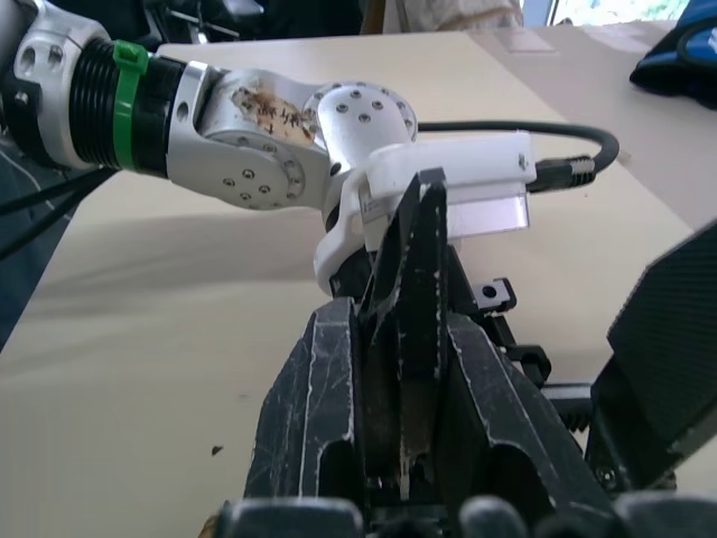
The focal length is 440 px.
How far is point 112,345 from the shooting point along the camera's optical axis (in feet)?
0.688

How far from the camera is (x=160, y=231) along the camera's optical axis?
27.2 cm

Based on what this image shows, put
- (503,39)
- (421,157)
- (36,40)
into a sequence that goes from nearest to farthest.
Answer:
(421,157), (36,40), (503,39)

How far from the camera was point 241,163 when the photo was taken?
20.1 centimetres

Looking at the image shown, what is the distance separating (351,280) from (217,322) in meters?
0.086

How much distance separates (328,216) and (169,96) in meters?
0.087

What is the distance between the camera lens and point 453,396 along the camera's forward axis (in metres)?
0.069

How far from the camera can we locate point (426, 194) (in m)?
0.069

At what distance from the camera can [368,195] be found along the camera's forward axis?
0.117m

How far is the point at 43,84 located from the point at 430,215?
19.0 cm

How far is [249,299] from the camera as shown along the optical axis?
232 millimetres

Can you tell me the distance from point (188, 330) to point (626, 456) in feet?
0.615

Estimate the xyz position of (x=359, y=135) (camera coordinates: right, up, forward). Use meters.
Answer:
(-0.002, 0.060, 0.197)

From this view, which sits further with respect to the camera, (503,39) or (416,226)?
(503,39)

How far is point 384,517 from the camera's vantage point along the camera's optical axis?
78mm

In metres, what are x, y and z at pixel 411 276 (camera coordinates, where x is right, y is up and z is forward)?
(0.008, -0.001, 0.068)

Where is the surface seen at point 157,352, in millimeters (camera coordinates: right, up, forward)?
(-97, -39, 207)

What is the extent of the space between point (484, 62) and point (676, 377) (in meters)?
0.504

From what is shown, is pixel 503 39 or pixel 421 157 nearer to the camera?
pixel 421 157

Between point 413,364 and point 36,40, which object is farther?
point 36,40

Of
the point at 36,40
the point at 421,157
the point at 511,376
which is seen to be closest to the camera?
the point at 511,376

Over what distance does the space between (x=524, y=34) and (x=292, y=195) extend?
52.5cm

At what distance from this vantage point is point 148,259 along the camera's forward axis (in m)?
0.255
